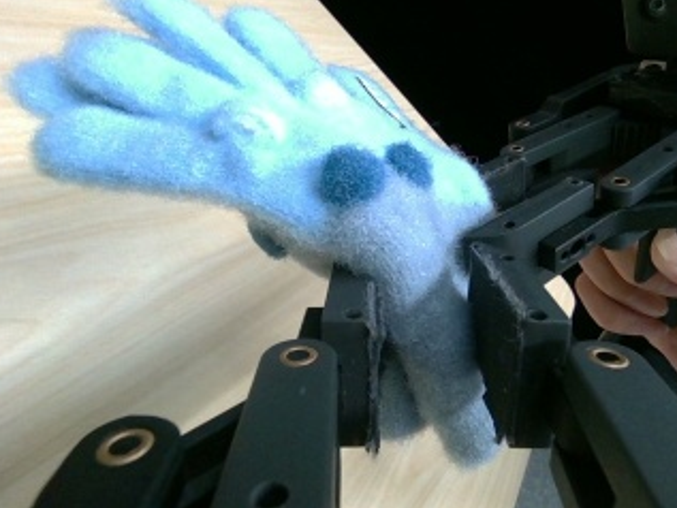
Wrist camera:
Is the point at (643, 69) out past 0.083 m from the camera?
yes
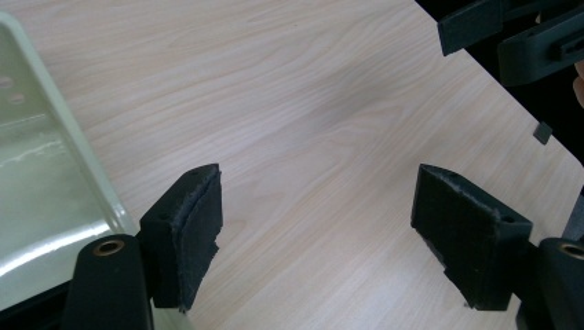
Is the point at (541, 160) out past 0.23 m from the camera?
yes
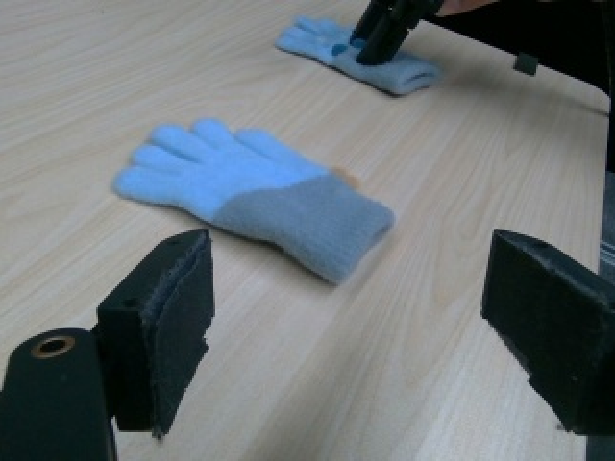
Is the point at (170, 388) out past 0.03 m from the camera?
yes
